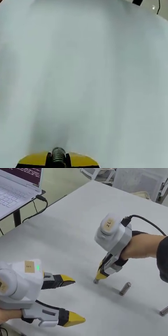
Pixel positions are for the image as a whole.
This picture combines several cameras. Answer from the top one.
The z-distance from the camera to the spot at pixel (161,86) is 7.9 in.
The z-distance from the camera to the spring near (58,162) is 3.5 in.
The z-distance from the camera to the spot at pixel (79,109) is 6.3 in.
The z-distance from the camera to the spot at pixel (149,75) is 8.0 in.
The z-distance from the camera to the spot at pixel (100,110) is 6.5 in.
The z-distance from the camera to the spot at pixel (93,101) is 6.6 in.
